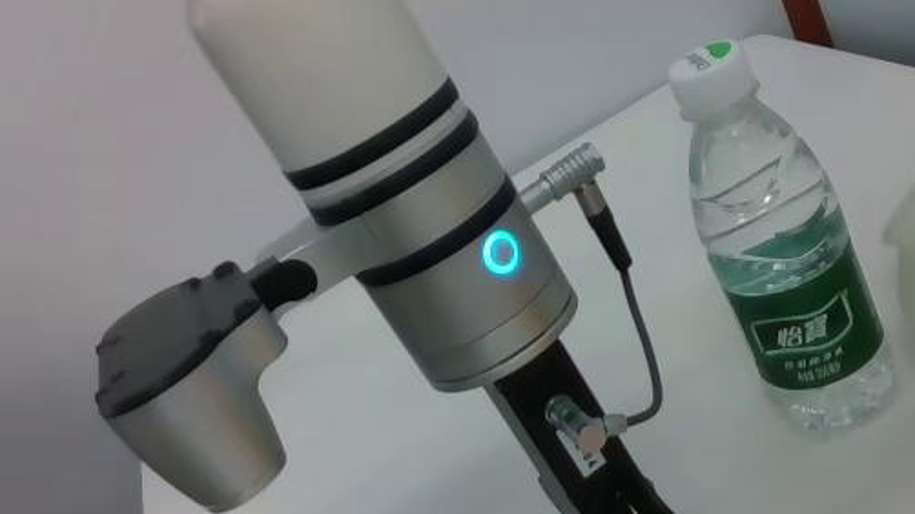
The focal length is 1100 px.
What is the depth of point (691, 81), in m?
0.430
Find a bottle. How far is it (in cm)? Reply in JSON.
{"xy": [771, 226], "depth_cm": 45.1}
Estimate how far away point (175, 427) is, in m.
0.299
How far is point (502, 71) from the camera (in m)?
0.902
